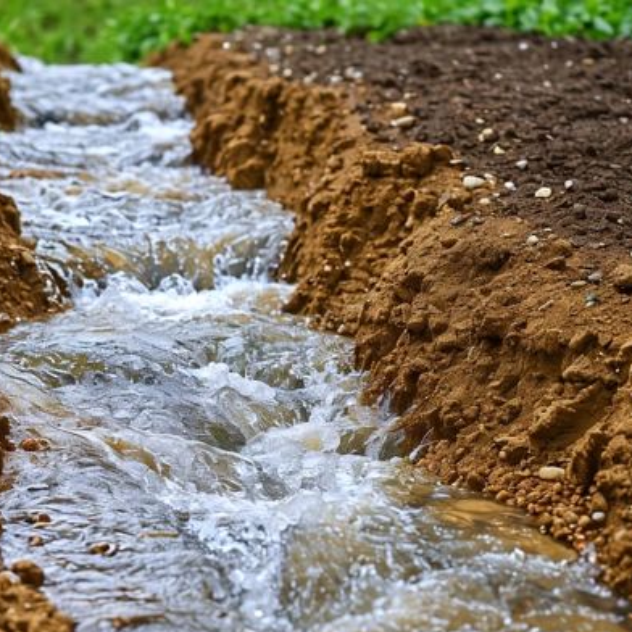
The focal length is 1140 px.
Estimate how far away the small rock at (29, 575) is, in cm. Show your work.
Edge pixels: (16, 560), (41, 586)
Actual size ≈ 10.0 cm
Size in pixels = √((41 - 16)² + (586 - 560)²) = 36 px
Depth = focal length × actual size / size in pixels = 1140 × 10.0 / 36 = 316.7 cm
